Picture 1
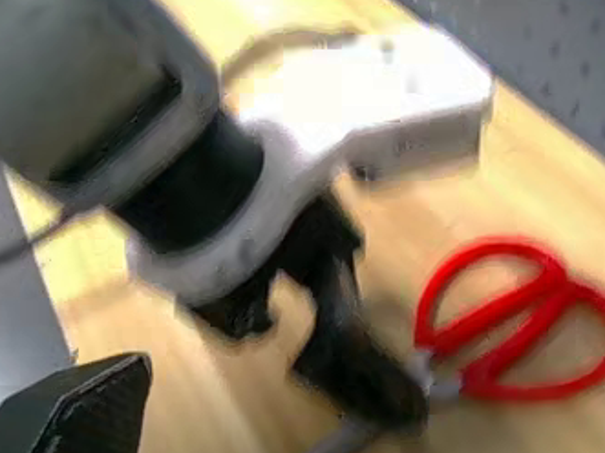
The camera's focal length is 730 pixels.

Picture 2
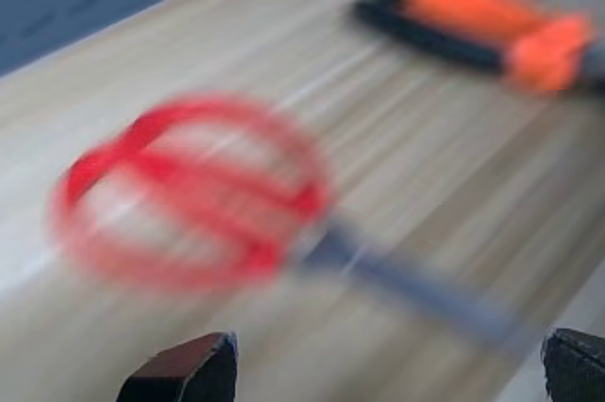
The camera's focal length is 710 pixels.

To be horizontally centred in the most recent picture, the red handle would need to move right.
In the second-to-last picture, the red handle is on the right.
